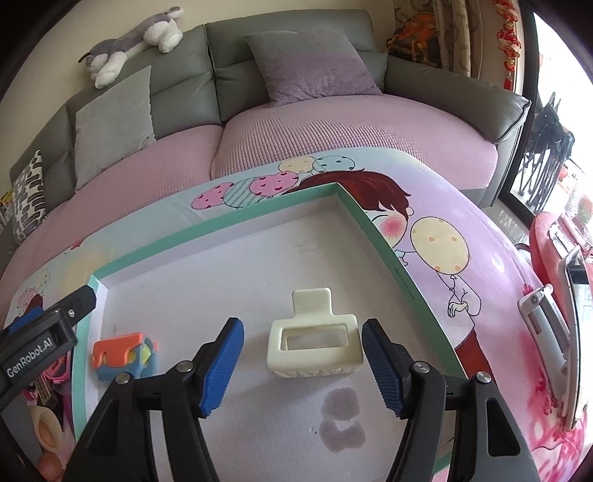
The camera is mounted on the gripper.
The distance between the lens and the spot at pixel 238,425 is 4.5 inches.
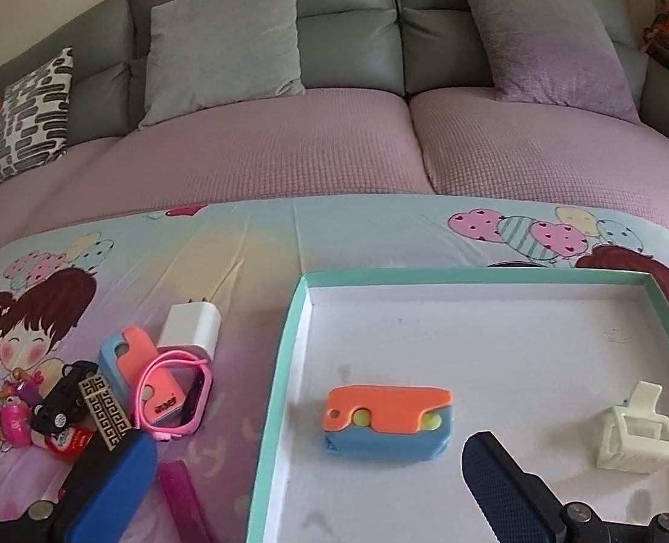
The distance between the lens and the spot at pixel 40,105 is 30.7 inches.
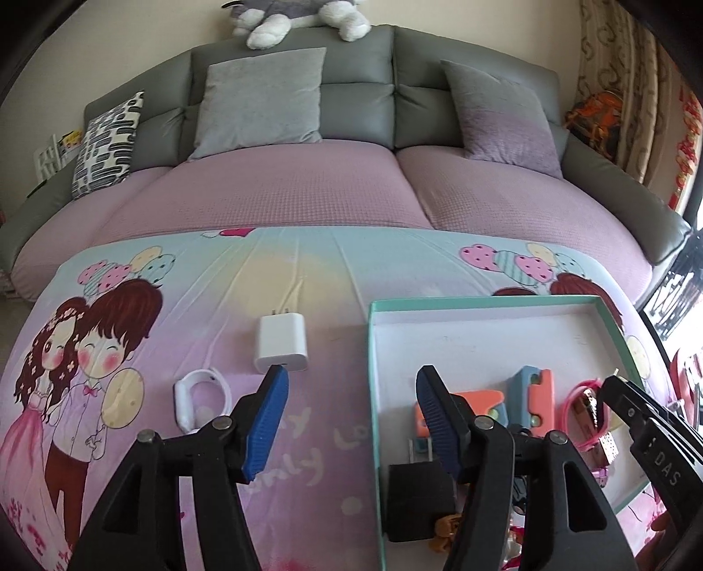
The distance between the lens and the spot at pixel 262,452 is 3.0 inches.
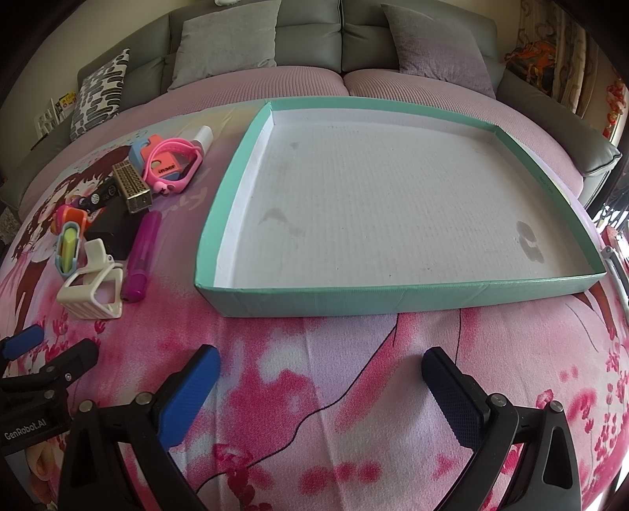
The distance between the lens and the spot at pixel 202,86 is 18.3 inches.
